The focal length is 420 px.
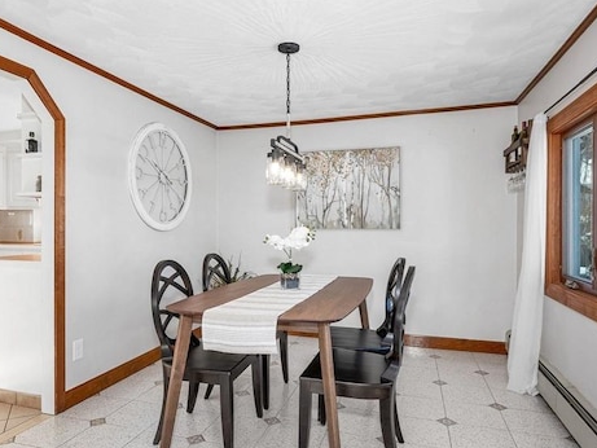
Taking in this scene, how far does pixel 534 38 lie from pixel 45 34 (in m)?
2.91

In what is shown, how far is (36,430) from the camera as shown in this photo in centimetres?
239

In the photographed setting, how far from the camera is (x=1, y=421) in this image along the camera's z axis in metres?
2.51

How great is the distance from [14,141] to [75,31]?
335 centimetres

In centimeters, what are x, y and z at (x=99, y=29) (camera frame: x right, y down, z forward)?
(-115, -112, 236)

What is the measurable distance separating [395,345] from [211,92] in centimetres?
254

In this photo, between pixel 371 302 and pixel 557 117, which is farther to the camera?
pixel 371 302

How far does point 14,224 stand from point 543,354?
607 centimetres

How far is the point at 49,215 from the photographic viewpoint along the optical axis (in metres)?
2.57

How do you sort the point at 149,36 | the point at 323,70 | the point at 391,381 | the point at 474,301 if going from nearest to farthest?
the point at 391,381 → the point at 149,36 → the point at 323,70 → the point at 474,301

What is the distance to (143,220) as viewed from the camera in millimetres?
3474

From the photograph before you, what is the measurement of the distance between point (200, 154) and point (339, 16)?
2563 mm

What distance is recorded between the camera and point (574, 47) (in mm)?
2645

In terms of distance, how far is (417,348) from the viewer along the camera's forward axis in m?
4.18

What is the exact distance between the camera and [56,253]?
256cm

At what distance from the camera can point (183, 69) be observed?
3.00 metres

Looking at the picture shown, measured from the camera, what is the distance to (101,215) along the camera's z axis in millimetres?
3001

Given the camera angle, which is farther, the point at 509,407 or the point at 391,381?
the point at 509,407

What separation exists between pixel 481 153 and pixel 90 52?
3411 mm

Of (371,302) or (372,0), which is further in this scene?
(371,302)

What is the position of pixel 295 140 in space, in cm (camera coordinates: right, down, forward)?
(-4, -91, 461)

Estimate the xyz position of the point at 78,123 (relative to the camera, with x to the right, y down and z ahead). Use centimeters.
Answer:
(-151, -68, 280)

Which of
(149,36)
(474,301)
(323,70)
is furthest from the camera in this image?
(474,301)
